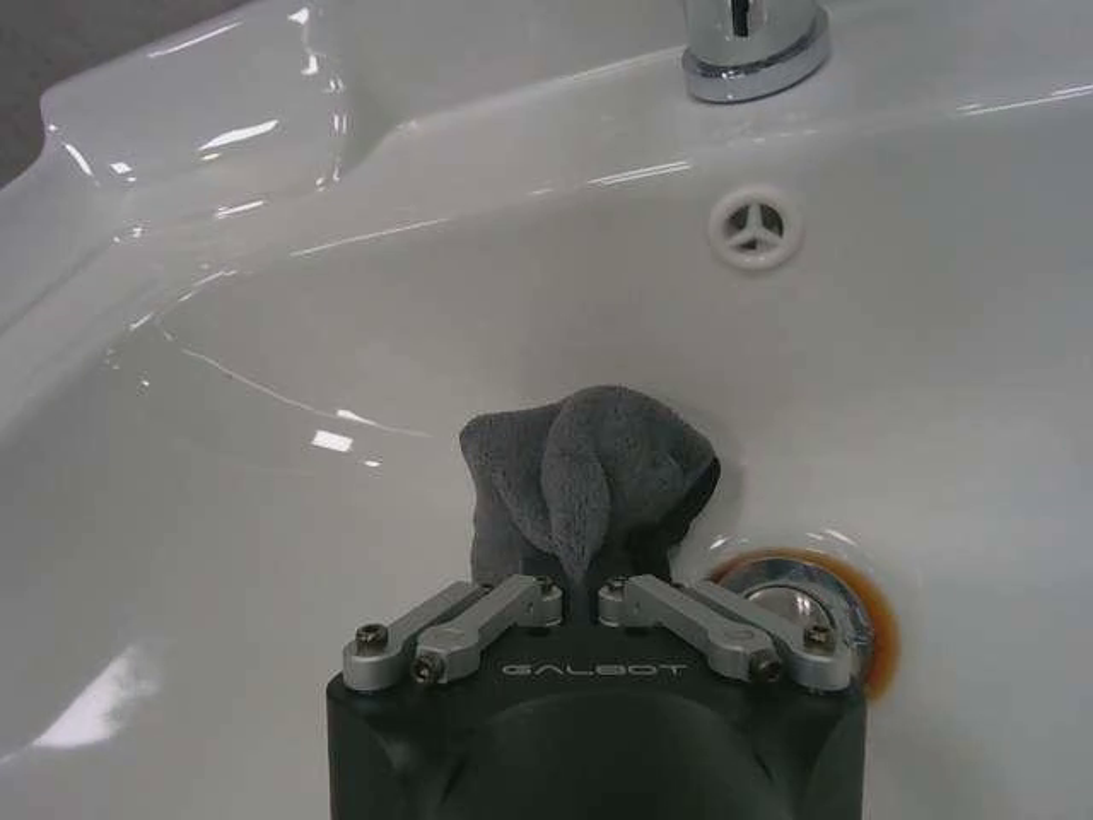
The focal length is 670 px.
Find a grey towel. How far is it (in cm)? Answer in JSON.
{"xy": [593, 479], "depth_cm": 19.0}
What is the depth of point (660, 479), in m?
0.206
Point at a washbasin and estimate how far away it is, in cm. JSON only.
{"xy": [298, 248], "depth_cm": 27.8}
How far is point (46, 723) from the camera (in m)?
0.261
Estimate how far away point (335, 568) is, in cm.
28.5
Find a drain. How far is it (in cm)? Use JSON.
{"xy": [757, 229], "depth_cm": 20.9}
